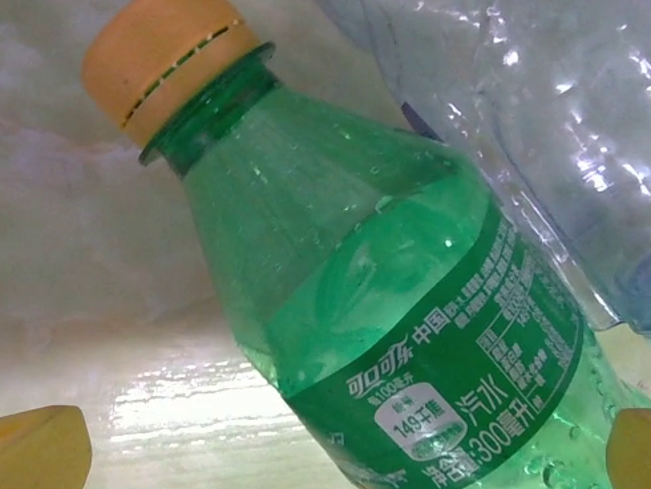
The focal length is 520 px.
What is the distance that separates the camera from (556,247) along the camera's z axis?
13.9 cm

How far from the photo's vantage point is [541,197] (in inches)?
5.38

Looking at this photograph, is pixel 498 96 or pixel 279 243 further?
pixel 498 96

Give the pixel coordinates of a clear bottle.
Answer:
[606,120]

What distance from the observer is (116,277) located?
0.13m

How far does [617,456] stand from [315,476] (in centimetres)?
8.6

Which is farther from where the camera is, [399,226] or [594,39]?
[594,39]

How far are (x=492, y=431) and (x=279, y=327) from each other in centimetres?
3.8

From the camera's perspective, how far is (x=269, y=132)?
0.282 ft

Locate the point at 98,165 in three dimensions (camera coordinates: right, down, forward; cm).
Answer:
(-5.4, -1.9, 12.5)

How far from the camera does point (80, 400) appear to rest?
0.13 metres

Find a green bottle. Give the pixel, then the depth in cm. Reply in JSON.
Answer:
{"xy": [407, 332], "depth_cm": 8.0}

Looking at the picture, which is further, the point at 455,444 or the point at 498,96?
the point at 498,96

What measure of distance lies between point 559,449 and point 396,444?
0.098ft

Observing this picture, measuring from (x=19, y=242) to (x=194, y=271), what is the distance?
0.135ft

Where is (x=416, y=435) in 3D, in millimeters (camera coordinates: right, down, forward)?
(15, 30, 83)

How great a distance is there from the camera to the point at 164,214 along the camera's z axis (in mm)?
130

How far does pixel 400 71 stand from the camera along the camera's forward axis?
13.3cm

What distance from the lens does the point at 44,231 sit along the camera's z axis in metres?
0.13
